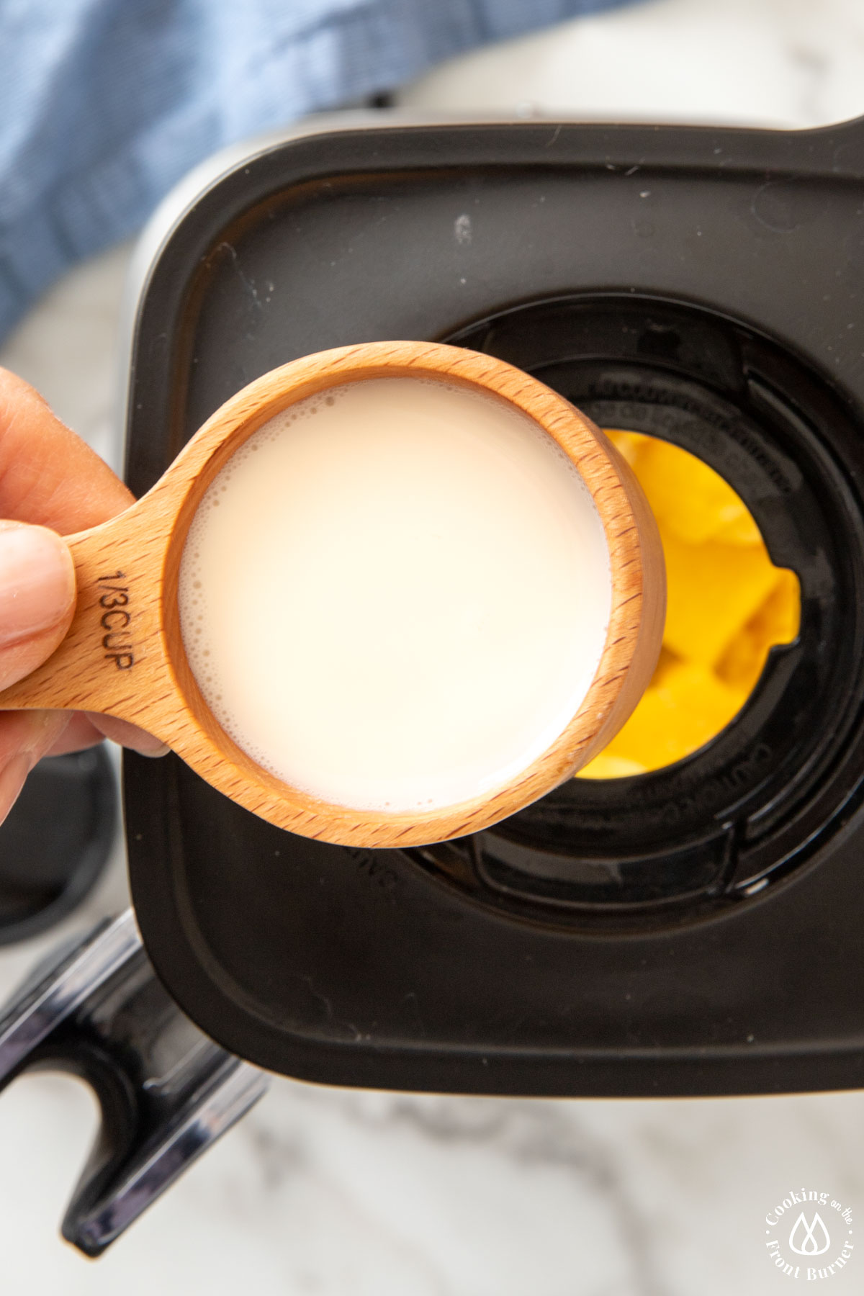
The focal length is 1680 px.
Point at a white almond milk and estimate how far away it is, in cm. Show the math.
Location: (397, 595)
Opposite edges: (268, 766), (525, 416)
Size in the image = sqrt((525 - 268)^2 + (766 - 416)^2) = 434 px
Real size ≈ 5.7 cm
Depth = focal length * real size / size in the image = 1680 * 5.7 / 434 = 22.1 cm
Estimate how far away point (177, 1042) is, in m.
0.272
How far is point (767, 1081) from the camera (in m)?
0.249
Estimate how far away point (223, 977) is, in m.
0.252
